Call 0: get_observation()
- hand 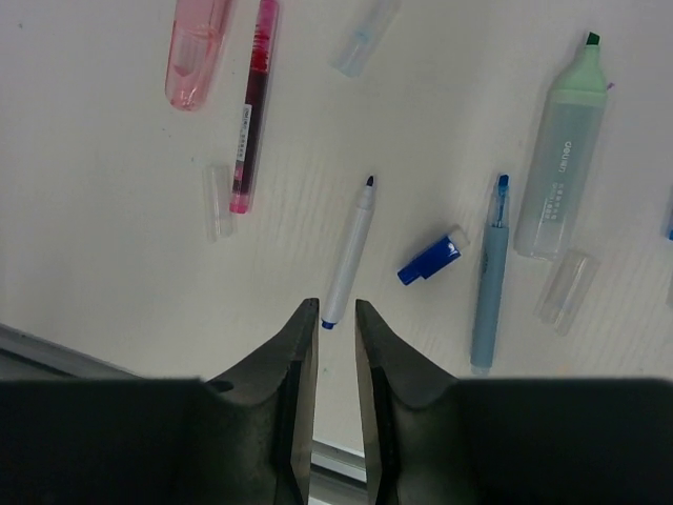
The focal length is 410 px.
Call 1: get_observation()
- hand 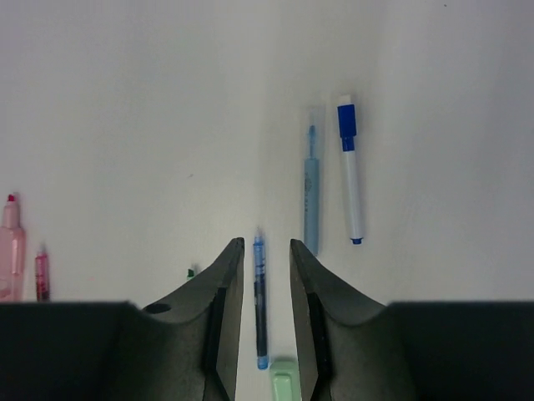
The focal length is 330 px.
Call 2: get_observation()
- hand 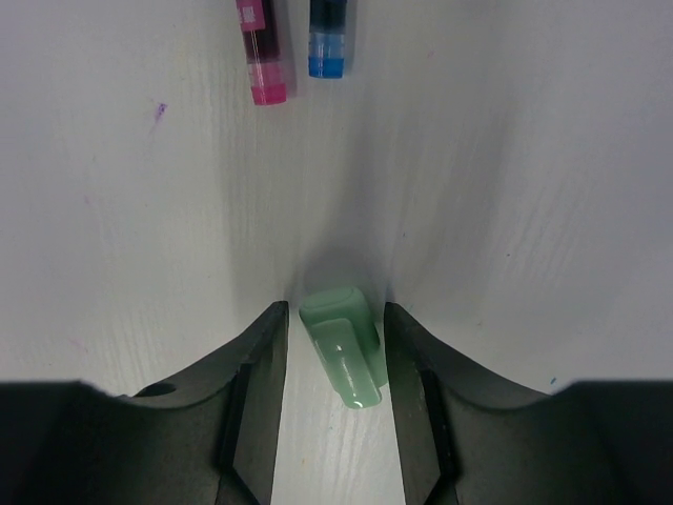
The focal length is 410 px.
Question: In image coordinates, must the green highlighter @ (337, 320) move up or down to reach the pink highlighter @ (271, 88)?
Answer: up

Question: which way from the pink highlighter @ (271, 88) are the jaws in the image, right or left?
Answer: right

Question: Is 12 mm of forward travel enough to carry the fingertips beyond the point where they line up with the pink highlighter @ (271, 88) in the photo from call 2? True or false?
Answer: false

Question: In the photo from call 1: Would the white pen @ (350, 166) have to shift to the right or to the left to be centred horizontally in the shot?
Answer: left

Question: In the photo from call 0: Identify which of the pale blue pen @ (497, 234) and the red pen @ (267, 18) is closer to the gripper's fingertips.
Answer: pale blue pen

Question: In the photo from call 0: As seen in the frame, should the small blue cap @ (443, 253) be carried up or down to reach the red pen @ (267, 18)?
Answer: up

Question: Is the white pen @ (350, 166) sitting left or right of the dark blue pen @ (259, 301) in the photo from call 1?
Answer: right

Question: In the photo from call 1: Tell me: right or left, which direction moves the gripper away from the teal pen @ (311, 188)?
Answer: left

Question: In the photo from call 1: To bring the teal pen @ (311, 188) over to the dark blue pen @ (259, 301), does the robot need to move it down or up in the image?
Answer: down

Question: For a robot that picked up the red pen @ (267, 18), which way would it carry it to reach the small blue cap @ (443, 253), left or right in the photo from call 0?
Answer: right

